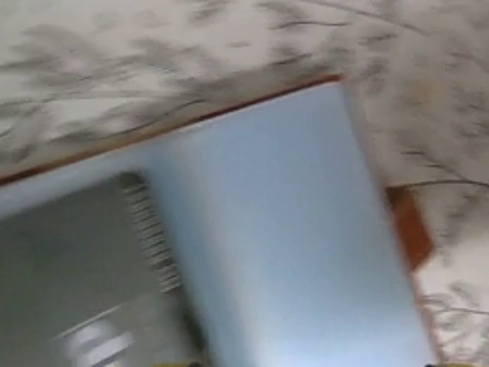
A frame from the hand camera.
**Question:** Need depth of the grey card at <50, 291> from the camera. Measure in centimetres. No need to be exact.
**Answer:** around 16 cm

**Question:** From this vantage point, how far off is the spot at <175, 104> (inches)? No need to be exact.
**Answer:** around 8 in

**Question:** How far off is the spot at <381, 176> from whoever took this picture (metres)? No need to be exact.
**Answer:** around 0.24 m

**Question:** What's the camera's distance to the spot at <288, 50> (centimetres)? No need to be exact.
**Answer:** around 23 cm

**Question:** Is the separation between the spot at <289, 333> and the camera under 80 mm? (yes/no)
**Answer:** no

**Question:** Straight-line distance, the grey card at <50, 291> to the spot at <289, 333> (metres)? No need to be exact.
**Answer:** around 0.07 m

